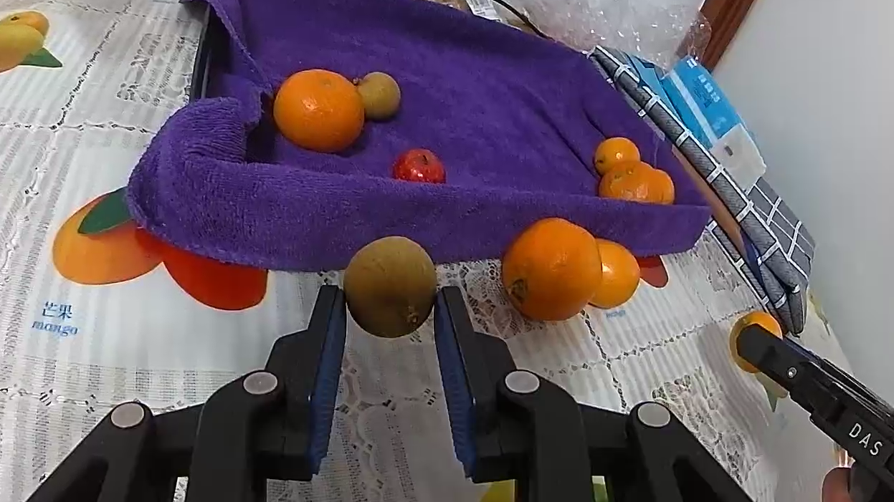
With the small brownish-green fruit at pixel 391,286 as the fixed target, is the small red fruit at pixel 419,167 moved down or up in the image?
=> down
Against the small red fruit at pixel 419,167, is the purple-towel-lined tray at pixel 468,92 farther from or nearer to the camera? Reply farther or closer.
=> farther
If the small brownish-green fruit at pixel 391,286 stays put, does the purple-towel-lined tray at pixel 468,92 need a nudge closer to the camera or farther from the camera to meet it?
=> closer
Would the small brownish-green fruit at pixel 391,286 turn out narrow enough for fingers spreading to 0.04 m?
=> Yes.
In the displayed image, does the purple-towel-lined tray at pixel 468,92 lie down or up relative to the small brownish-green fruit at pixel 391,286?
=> up
